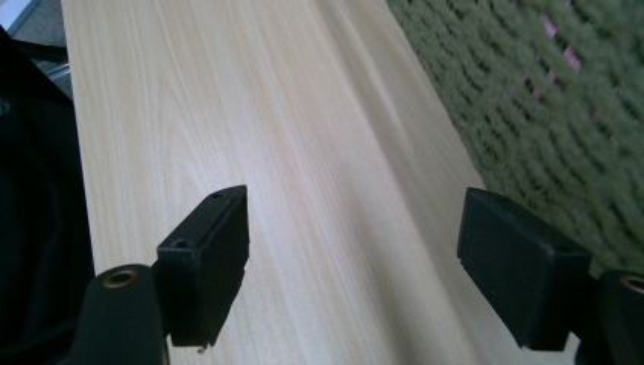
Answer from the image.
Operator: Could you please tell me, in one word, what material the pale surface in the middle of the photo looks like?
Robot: Wood
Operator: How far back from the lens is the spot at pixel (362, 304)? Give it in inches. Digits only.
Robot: 7
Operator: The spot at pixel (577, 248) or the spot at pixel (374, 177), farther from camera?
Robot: spot at pixel (374, 177)
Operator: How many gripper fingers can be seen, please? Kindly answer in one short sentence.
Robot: There are two gripper fingers in view.
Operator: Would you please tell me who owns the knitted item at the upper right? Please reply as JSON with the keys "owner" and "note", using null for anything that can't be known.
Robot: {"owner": null, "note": "I'm sorry, but I can't tell from the photo who owns the knitted item."}
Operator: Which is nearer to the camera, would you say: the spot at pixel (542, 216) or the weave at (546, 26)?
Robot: weave at (546, 26)
